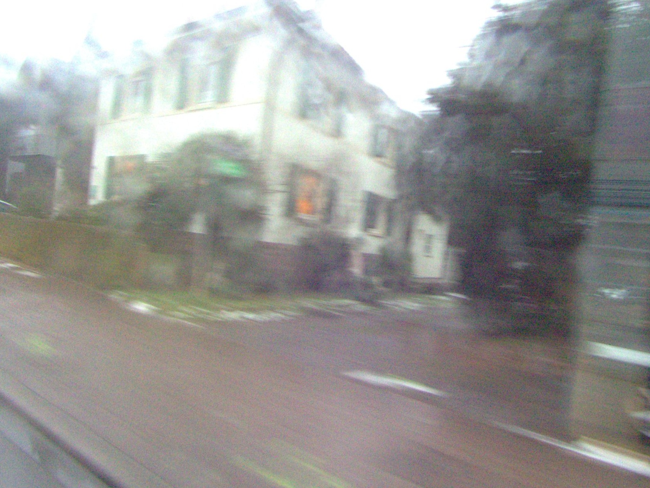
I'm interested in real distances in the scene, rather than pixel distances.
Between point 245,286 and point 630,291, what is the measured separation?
785 centimetres

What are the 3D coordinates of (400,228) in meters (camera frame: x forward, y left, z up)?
(18.39, -3.49, 0.68)

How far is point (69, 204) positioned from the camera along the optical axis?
1444 cm

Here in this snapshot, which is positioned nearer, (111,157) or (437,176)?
(437,176)

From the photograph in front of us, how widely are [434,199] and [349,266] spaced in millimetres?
8278

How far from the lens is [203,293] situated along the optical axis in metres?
8.25

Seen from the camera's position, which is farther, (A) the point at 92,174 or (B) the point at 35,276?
(A) the point at 92,174

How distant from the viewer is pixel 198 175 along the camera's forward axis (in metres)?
10.5

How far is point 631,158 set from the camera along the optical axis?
303cm

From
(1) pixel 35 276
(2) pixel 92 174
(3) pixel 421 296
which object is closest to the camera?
(1) pixel 35 276

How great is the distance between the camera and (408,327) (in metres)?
8.46

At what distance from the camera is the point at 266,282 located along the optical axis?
1037 cm

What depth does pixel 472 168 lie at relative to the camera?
6.24 metres

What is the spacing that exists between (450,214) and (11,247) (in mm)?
10178

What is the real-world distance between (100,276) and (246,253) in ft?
9.70

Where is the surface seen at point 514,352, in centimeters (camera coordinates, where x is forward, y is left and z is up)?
(631, -308, -170)

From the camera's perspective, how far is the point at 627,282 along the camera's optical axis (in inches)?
119

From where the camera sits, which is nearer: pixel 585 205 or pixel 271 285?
pixel 585 205

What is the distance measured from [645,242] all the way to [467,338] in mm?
3175

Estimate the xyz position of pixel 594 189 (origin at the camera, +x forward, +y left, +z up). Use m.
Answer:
(5.20, -3.61, 0.70)

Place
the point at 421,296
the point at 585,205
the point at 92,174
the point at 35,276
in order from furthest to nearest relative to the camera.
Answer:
the point at 92,174
the point at 421,296
the point at 35,276
the point at 585,205

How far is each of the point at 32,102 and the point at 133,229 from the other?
15162 mm

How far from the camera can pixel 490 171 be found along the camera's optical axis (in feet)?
17.8
